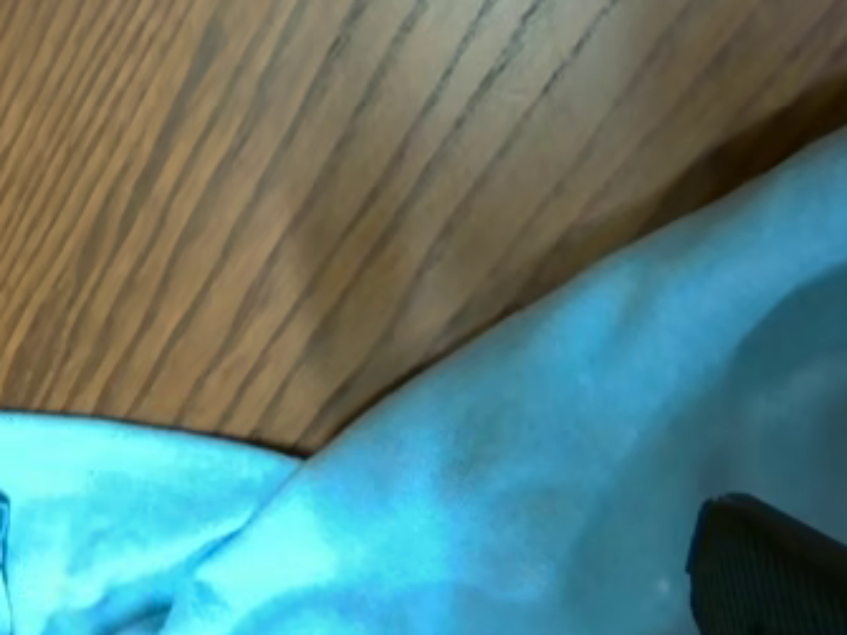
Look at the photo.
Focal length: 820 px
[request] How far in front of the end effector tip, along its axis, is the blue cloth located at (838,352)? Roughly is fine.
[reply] 5 centimetres
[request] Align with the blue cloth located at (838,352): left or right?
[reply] right
